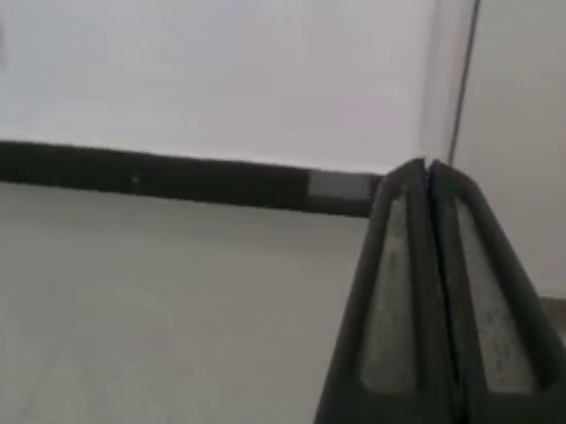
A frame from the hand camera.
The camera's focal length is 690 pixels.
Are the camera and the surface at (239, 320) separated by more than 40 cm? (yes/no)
yes

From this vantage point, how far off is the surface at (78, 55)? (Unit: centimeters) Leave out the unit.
95.1

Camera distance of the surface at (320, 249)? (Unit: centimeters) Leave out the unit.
96.2

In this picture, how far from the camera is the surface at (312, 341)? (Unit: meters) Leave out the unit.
0.851

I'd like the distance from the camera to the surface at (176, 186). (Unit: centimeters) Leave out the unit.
104.0

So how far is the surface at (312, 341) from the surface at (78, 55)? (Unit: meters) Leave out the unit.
0.496

